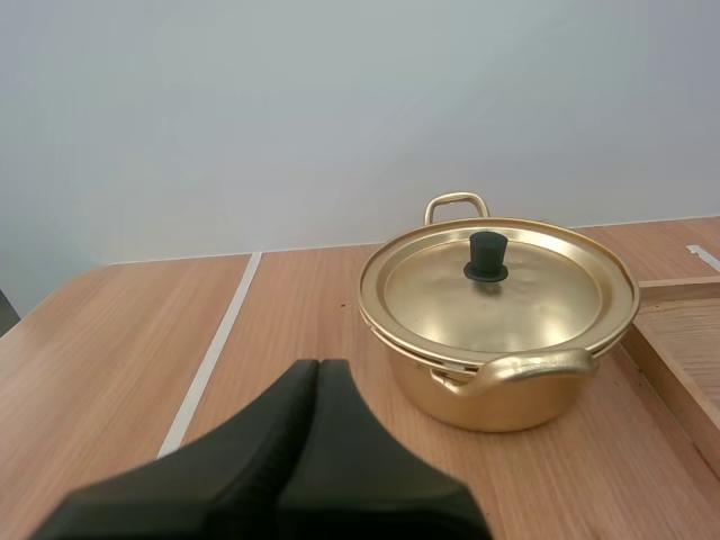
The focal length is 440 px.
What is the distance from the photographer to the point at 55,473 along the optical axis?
0.267 metres

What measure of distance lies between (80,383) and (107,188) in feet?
0.739

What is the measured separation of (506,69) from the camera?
0.405 m

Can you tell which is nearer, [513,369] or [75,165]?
[513,369]

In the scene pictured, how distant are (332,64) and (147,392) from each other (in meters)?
0.320

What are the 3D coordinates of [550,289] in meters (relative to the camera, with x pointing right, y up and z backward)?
(0.110, -0.013, -0.264)

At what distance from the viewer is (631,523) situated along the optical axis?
0.213 metres

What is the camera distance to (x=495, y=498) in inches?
9.03

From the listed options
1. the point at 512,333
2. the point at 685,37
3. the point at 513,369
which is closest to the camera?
the point at 513,369

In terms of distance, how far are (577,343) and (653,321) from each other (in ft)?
0.499

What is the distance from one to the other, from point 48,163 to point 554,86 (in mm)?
515

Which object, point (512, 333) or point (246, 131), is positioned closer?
point (512, 333)

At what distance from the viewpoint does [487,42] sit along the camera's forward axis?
39.3cm

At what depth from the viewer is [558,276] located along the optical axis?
0.278 m

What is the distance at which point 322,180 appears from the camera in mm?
463

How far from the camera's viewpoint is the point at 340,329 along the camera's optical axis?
14.52 inches

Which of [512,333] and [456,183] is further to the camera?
[456,183]

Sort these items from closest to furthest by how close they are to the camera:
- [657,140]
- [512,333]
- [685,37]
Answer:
[512,333]
[685,37]
[657,140]

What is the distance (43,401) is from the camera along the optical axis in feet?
1.064

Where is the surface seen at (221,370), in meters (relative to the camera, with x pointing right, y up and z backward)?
(-0.113, -0.079, -0.337)

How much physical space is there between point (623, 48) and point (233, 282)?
0.433m

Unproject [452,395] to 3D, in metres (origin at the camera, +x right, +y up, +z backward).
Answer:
(0.046, -0.069, -0.238)

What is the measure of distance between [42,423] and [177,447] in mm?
112
